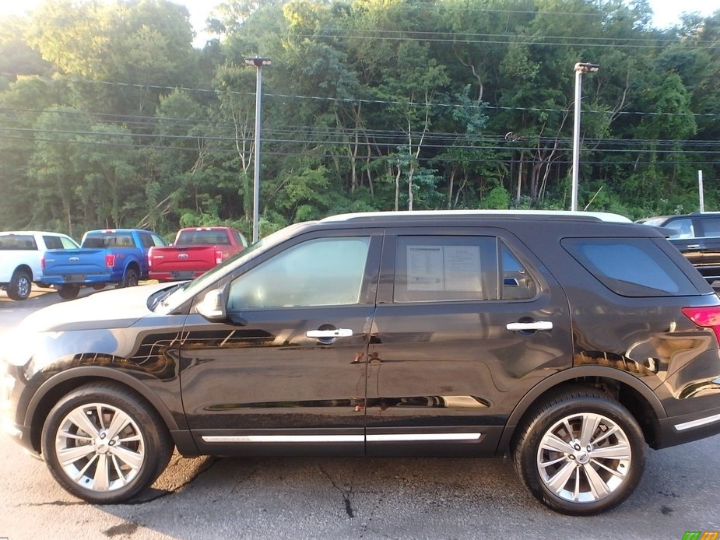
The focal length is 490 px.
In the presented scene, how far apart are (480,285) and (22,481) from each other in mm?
3416

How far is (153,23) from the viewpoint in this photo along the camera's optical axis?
35.1m

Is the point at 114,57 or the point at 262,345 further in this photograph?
the point at 114,57

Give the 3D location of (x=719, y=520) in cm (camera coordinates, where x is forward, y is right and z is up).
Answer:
(295, 218, -152)

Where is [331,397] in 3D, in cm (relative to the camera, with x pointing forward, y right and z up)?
(299, -17, -78)

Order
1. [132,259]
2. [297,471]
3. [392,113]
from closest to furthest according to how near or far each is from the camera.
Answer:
[297,471] < [132,259] < [392,113]

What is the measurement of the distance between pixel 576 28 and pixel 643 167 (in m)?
10.5

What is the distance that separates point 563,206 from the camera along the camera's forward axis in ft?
105

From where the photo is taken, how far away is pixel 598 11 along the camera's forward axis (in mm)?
33427

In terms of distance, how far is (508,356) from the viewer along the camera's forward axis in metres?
2.96

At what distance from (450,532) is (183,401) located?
5.83ft

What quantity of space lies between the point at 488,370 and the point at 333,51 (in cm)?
2905

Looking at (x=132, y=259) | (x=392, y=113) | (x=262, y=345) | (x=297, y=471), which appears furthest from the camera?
(x=392, y=113)

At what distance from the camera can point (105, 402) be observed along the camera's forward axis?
305cm

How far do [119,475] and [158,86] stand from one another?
115 ft

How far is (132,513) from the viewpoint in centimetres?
301

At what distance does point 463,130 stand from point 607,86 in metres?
10.7

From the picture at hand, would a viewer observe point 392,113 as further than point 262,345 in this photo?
Yes

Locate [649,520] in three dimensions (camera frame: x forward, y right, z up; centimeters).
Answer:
(296, 176, -152)

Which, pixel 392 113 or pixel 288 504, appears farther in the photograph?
pixel 392 113

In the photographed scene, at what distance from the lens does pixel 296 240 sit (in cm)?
317

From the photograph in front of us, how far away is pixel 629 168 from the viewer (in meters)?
34.1

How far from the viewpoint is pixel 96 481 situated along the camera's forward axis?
309cm
